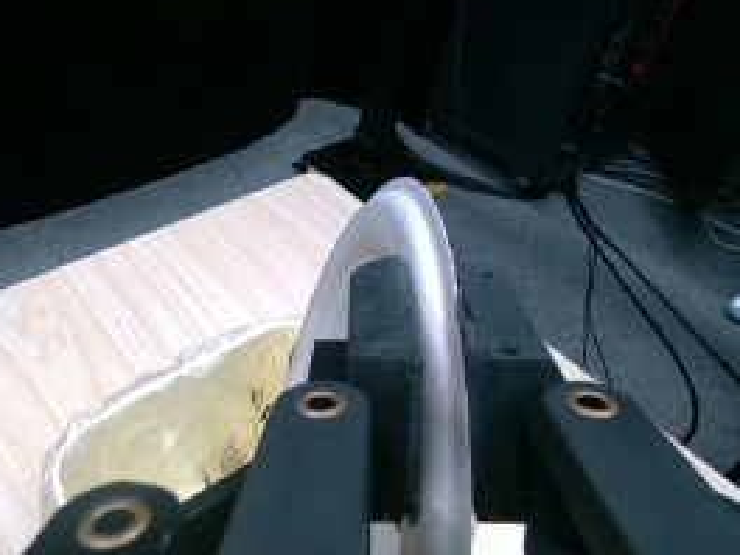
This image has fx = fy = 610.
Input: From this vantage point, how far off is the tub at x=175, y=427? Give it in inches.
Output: 13 inches.
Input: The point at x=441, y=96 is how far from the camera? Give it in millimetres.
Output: 1907 millimetres.
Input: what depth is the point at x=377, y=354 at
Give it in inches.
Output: 3 inches.
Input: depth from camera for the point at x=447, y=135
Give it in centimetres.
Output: 198 centimetres.
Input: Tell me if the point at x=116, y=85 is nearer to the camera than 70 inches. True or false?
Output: True.
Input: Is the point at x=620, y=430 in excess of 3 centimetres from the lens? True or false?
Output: True.
